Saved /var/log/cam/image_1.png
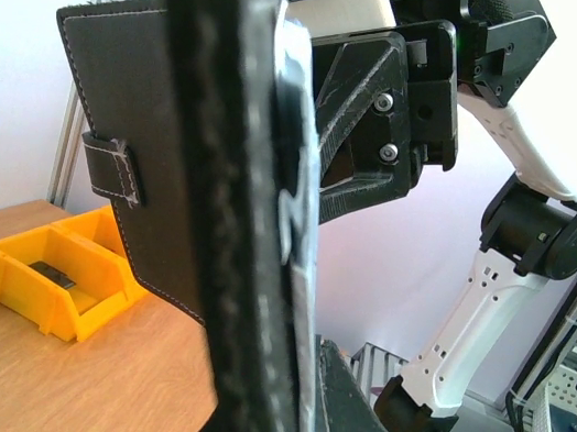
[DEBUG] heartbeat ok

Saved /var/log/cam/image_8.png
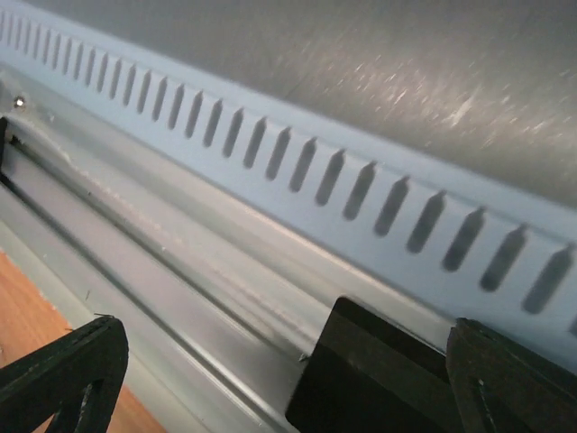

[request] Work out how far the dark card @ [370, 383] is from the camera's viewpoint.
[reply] Relative to the camera, the dark card @ [370, 383] sits at a depth of 11.3 centimeters.
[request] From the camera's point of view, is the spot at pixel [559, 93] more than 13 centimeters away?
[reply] Nope
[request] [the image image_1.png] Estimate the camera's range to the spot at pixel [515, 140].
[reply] The photo places the spot at pixel [515, 140] at a depth of 34.5 centimeters.
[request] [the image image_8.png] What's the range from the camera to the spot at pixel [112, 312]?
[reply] The camera's distance to the spot at pixel [112, 312] comes out to 18.4 centimeters.
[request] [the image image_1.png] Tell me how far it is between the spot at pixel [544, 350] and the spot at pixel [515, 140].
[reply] The actual distance between the spot at pixel [544, 350] and the spot at pixel [515, 140] is close to 57.5 centimeters.
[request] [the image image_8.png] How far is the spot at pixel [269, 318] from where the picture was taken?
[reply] The distance between the lens and the spot at pixel [269, 318] is 13.2 centimeters.
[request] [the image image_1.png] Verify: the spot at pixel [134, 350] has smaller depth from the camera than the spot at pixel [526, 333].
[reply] Yep
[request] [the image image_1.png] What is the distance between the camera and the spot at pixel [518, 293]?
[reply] The depth at the spot at pixel [518, 293] is 43.8 centimeters.
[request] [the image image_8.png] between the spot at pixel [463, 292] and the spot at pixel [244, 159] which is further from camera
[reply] Comparing the spot at pixel [244, 159] and the spot at pixel [463, 292], the more distant object is the spot at pixel [244, 159].
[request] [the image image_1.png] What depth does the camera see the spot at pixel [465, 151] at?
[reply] The range from the camera to the spot at pixel [465, 151] is 74.1 centimeters.
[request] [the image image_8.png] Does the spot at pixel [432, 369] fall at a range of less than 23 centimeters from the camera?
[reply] Yep
